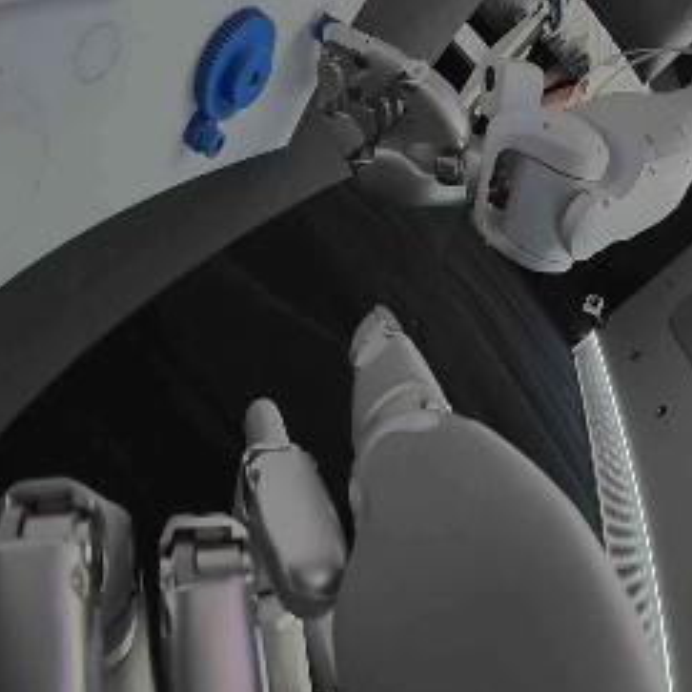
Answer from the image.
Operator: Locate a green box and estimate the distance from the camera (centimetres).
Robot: I can't tell, because I don't see any green box.
